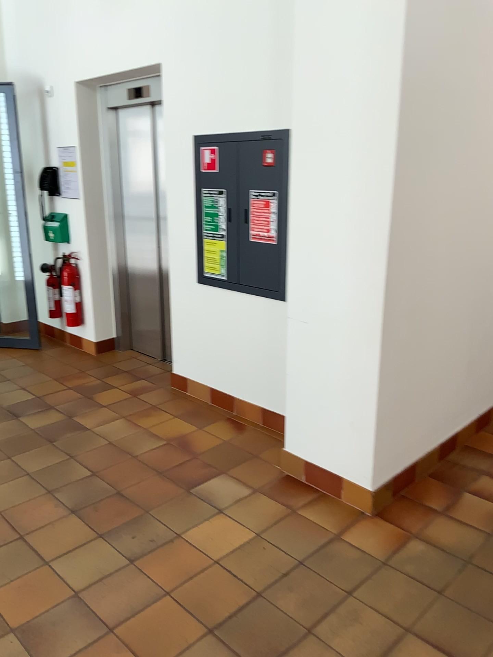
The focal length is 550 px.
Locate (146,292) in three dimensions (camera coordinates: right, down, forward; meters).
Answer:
(-0.87, -0.25, 4.81)

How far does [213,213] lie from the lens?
11.7ft

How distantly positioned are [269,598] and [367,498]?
2.46 feet

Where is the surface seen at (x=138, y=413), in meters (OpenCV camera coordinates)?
(-0.73, 0.63, 3.74)

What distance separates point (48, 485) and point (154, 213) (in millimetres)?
2459

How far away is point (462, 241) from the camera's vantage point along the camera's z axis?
2.73m

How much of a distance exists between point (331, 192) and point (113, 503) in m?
1.83

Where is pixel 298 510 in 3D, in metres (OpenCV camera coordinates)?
(0.25, 0.92, 2.65)

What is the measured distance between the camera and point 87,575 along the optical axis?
7.26 feet

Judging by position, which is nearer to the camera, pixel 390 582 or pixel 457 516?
pixel 390 582

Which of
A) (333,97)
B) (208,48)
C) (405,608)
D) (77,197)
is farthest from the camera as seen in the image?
(77,197)

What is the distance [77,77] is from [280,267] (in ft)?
8.21

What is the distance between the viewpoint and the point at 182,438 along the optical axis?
133 inches

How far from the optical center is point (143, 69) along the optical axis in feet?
12.5

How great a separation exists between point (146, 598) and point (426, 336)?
5.56 feet

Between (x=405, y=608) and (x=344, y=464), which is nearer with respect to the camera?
(x=405, y=608)

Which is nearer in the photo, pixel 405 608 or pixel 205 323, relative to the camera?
pixel 405 608

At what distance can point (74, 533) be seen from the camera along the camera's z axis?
2.46 m

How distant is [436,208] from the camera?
8.13 ft

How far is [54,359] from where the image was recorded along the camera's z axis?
4809mm

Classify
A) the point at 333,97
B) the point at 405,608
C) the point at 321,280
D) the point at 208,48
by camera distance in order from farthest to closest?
1. the point at 208,48
2. the point at 321,280
3. the point at 333,97
4. the point at 405,608

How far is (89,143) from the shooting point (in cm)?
458

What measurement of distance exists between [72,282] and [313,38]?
125 inches
